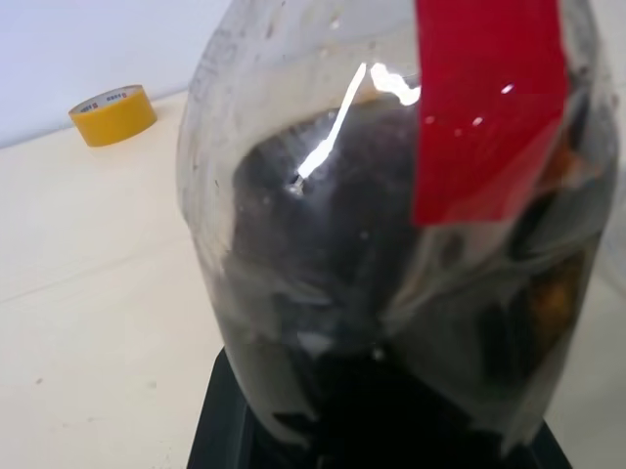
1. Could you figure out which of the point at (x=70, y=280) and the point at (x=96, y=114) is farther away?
When the point at (x=70, y=280) and the point at (x=96, y=114) are compared by camera distance, the farther is the point at (x=96, y=114).
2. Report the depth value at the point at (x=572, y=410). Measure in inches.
The point at (x=572, y=410) is at a depth of 5.1 inches.
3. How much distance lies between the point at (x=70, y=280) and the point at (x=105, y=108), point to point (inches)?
A straight line from the point at (x=70, y=280) to the point at (x=105, y=108) would be 10.9 inches long.
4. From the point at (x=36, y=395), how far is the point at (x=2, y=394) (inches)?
The segment joining the point at (x=36, y=395) and the point at (x=2, y=394) has a length of 0.9 inches.
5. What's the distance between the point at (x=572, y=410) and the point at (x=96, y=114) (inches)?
The estimated distance from the point at (x=96, y=114) to the point at (x=572, y=410) is 20.1 inches.
